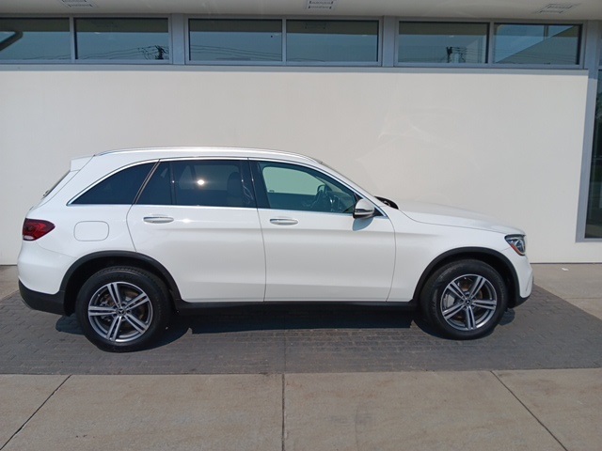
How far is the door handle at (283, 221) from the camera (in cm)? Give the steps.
Opposite edges: (269, 221), (298, 221)
Real span ≈ 22.9 cm
Span in pixels = 298 − 269 = 29 px
Focal length ≈ 450 px
Distance = focal length × real span ÷ span in pixels = 450 × 22.9 ÷ 29 = 355.3 cm
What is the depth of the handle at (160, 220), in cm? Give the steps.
Opposite edges: (143, 219), (173, 219)
Real span ≈ 24.0 cm
Span in pixels = 173 − 143 = 30 px
Distance = focal length × real span ÷ span in pixels = 450 × 24.0 ÷ 30 = 360.0 cm
